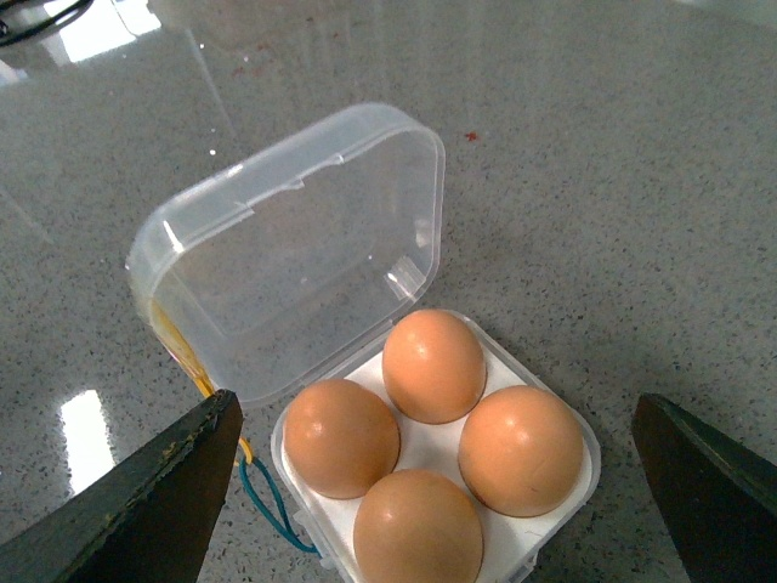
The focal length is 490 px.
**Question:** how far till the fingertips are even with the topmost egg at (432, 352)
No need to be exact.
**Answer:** About 0.07 meters.

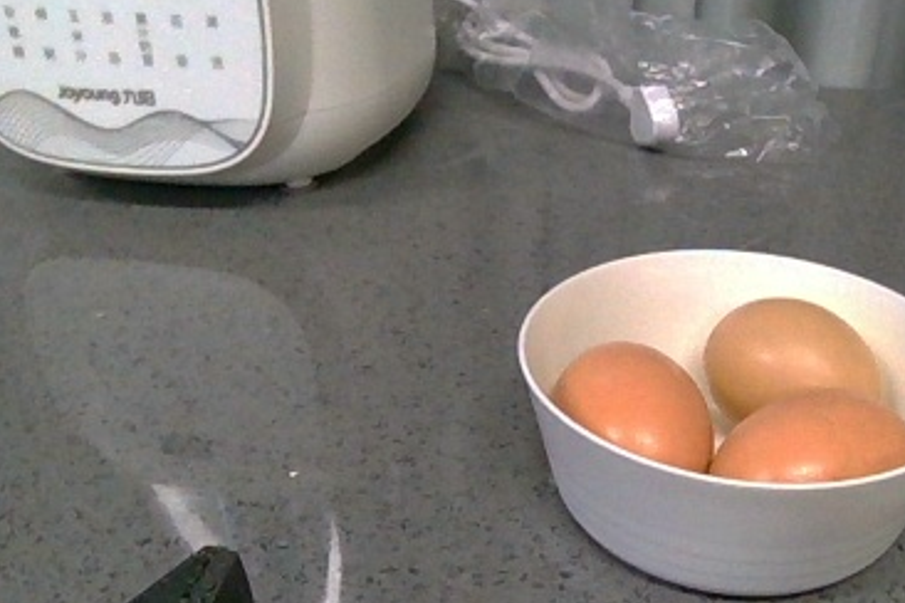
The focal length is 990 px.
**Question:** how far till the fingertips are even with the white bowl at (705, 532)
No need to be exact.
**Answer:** About 0.10 meters.

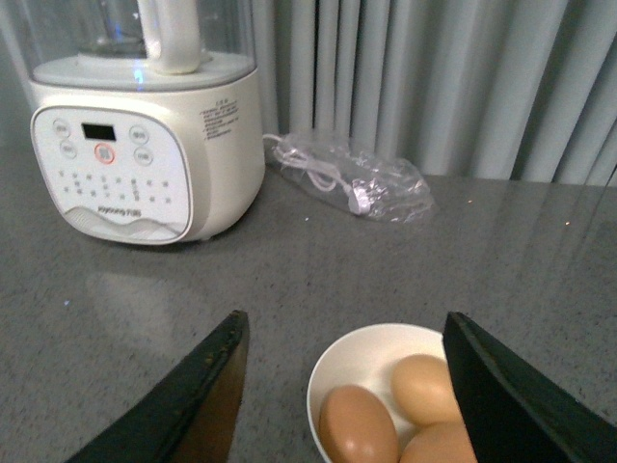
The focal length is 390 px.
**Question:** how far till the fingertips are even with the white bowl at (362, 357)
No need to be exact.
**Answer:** About 0.11 meters.

